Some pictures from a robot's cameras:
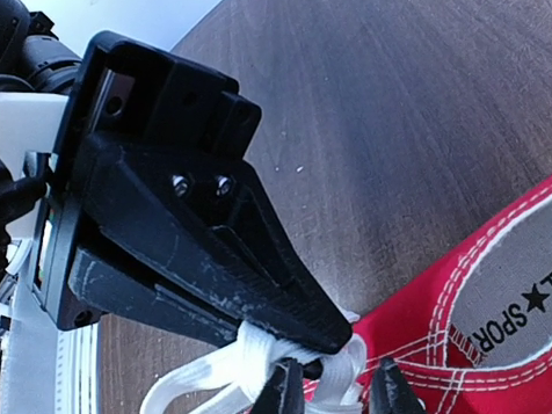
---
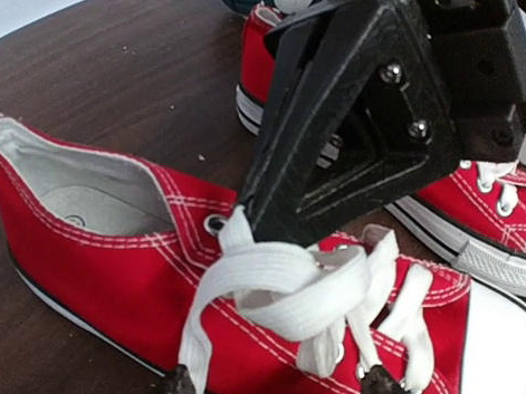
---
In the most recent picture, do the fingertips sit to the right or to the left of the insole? Right
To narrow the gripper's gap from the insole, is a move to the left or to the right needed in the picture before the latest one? Right
